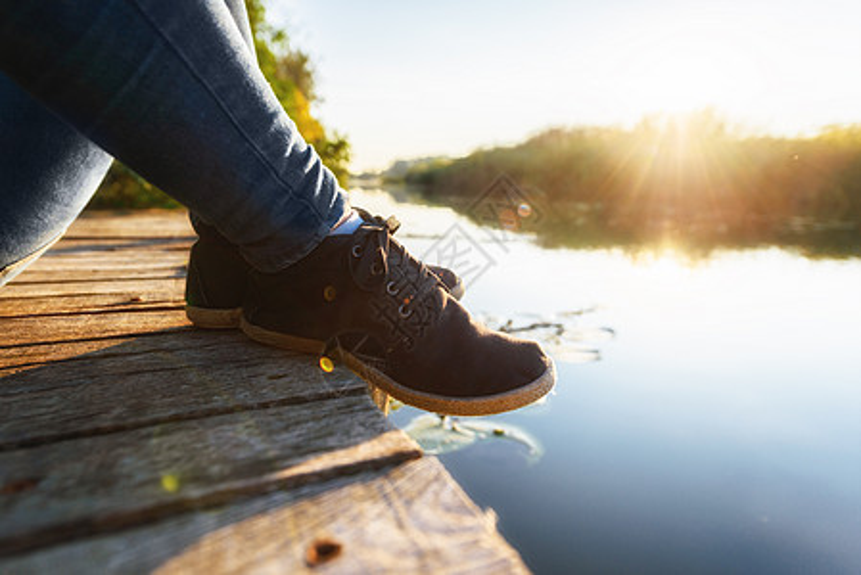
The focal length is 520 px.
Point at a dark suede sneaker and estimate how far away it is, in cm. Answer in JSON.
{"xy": [392, 328], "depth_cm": 42.4}
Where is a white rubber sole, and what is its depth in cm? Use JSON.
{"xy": [417, 395], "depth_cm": 41.7}
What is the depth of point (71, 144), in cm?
42.0
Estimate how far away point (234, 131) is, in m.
0.33
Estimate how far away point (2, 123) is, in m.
0.39
